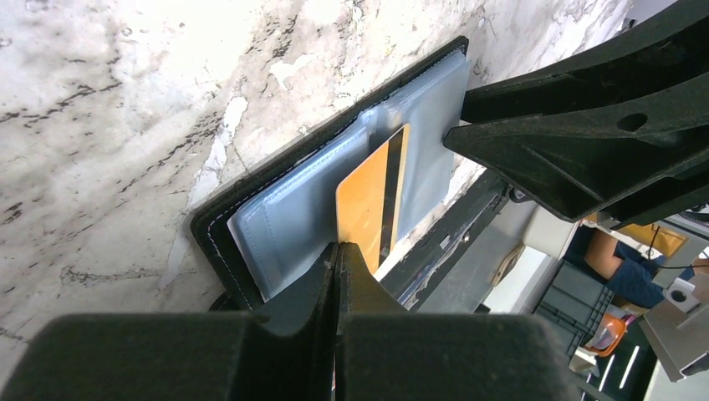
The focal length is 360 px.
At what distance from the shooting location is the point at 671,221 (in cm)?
66.3

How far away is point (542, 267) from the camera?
2578mm

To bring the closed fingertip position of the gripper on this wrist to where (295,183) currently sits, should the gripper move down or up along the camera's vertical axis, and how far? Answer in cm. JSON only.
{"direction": "up", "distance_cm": 2.6}

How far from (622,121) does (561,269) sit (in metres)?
2.738

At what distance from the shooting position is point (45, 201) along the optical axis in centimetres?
7.7

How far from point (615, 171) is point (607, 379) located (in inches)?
116.62

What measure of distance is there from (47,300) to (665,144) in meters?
0.211

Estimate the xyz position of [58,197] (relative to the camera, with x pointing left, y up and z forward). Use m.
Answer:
(0.066, 0.002, 0.079)

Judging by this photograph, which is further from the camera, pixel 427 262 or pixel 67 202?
pixel 427 262

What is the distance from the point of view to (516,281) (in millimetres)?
2550

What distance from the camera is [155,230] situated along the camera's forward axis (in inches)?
3.97

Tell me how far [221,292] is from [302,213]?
0.043 meters

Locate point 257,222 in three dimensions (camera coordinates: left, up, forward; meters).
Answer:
(0.032, -0.006, 0.116)

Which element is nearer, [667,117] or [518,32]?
[667,117]

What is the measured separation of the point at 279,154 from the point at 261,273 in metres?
0.043

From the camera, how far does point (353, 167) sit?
146mm

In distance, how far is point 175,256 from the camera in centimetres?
11.0

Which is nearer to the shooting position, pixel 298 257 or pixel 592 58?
pixel 298 257

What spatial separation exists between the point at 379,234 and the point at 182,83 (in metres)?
0.114

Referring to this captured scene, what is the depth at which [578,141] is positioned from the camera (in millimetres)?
164

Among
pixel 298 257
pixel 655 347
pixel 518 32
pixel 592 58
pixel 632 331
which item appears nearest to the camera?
pixel 298 257

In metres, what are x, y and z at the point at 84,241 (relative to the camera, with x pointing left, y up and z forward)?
(0.067, -0.009, 0.087)

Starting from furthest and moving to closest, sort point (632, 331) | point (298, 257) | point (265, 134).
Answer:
point (632, 331) > point (298, 257) > point (265, 134)

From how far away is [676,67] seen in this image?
0.506 feet

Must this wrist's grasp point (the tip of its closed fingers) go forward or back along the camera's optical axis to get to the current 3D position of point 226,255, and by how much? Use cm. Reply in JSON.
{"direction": "back", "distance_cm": 3.1}

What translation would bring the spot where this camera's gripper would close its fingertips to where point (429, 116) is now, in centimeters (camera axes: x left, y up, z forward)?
(-4.1, 6.0, 2.2)

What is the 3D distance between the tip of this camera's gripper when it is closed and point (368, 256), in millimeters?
31
